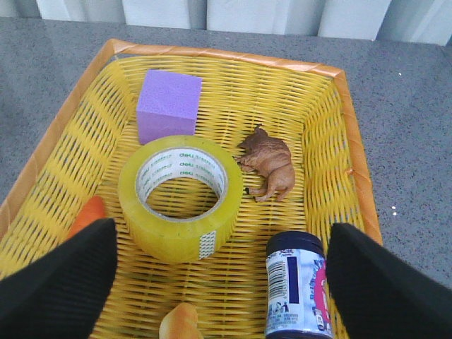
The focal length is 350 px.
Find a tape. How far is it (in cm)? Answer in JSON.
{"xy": [171, 239], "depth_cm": 27.8}
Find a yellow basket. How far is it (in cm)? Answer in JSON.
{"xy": [300, 100], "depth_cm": 43.5}
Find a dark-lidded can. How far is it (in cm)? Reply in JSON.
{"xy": [299, 314], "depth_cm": 24.7}
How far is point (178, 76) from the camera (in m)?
0.38
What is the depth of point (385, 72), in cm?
52.8
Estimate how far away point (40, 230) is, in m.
0.28
